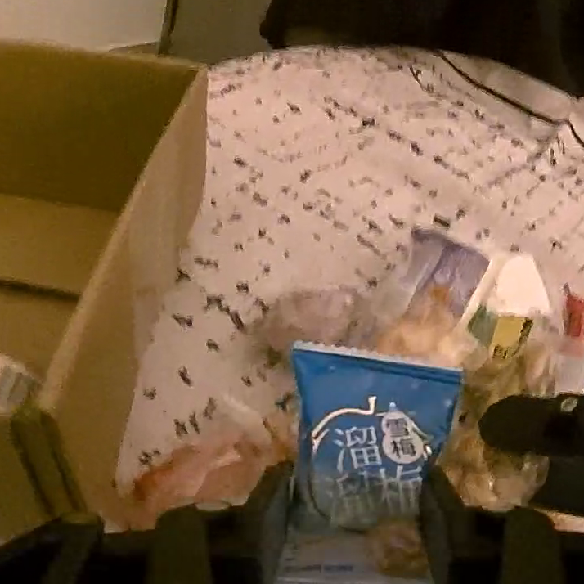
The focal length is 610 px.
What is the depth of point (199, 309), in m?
0.287
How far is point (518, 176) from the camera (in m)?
0.448
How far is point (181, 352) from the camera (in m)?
0.268
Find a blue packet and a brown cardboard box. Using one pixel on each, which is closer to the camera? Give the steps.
Blue packet: at (375, 415), depth ~ 13.9 cm
Brown cardboard box: at (11, 190), depth ~ 29.5 cm
Depths: 13.9 < 29.5
Answer: blue packet
